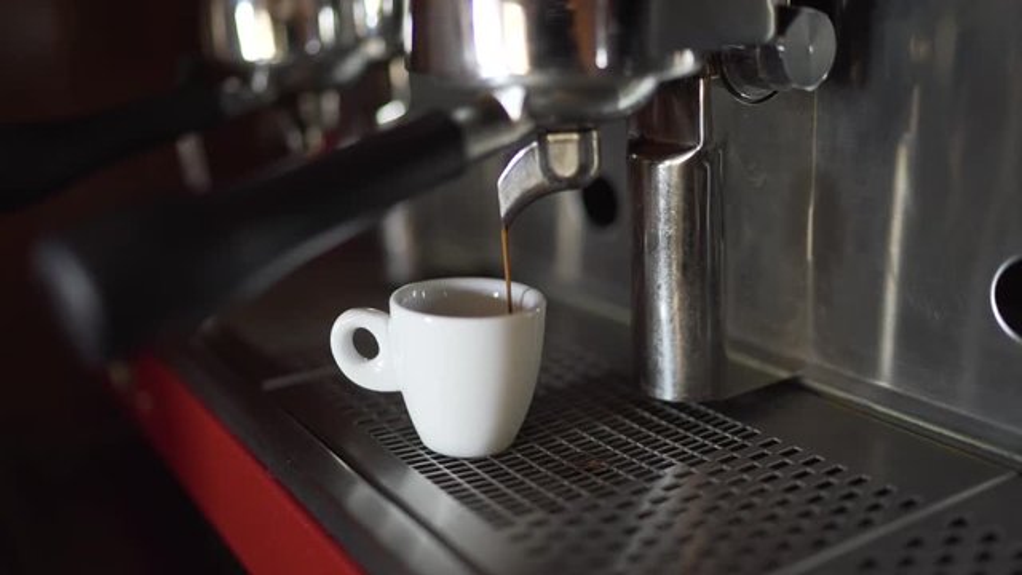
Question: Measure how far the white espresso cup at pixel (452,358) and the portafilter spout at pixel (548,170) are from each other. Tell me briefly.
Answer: Just about 7.7 cm.

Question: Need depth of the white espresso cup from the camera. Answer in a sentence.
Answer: Its depth is about 62.1 cm.

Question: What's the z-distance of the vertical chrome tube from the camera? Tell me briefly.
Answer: Estimated at 65.6 cm.

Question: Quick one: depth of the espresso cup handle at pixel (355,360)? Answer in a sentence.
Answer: I'd estimate 66.6 cm.

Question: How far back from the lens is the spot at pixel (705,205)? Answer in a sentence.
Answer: I'd say 65.4 cm.

